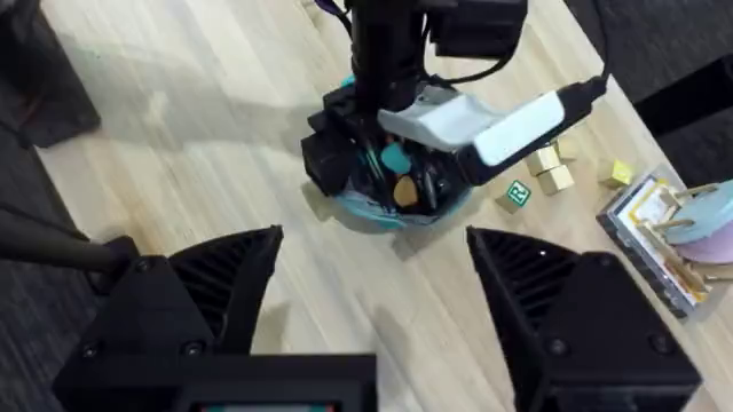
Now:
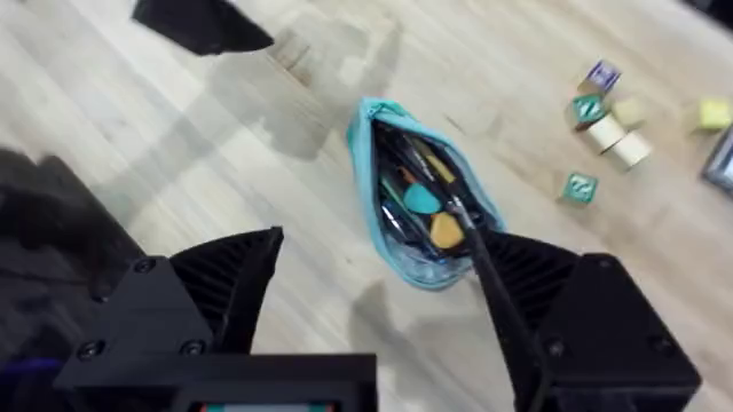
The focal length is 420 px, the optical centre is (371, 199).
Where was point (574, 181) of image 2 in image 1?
[515, 186]
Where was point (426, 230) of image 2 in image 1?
[389, 187]
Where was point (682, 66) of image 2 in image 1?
[607, 133]
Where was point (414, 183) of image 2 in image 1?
[393, 144]
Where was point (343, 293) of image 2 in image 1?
[296, 219]
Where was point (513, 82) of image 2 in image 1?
[489, 96]
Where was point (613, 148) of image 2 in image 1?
[549, 171]
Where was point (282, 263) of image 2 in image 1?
[246, 175]
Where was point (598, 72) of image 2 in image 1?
hidden
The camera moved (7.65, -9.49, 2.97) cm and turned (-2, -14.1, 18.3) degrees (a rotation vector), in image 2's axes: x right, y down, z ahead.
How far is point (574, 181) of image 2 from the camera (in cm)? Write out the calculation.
In image 1: (515, 186)
Lens distortion: small
With the camera's turn undone = (515, 186) rotated by (2, 14.1, -18.3) degrees = (627, 101)
Disparity in y = 101 - 181 = -80 px
Pixels from centre = 101 - 199 = -98 px
Depth = (focal length × move down - pixels from centre × move ahead) / disparity = (420 × (-9.49) - (-98) × 2.97) / (-80) = (-3985.8 - (-291.06)) / (-80) = -3694.74 / (-80) = 46.2 cm
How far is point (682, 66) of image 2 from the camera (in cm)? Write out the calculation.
In image 1: (607, 133)
Lens distortion: small
With the camera's turn undone = (607, 133) rotated by (2, 14.1, -18.3) degrees = (725, 0)
Disparity in y = 0 - 66 = -66 px
Pixels from centre = 0 - 199 = -199 px
Depth = (focal length × move down - pixels from centre × move ahead) / disparity = (420 × (-9.49) - (-199) × 2.97) / (-66) = (-3985.8 - (-591.03)) / (-66) = -3394.77 / (-66) = 51.4 cm
